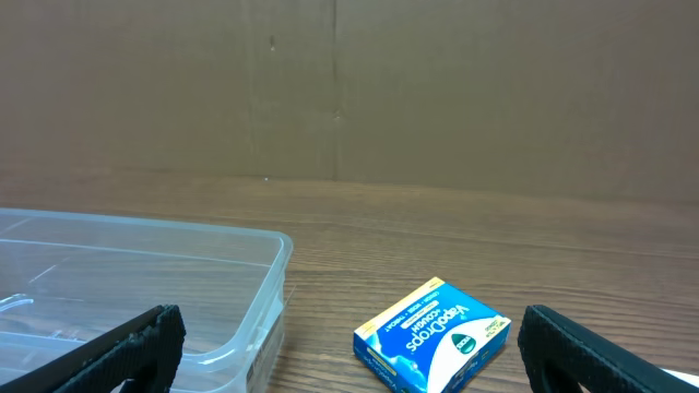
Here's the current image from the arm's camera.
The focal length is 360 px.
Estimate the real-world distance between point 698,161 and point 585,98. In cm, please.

It's about 20.7 cm.

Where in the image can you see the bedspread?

I can't see the bedspread here.

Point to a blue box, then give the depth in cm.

434,334, 28.7 cm

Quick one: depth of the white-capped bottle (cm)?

The camera can't see the white-capped bottle from here.

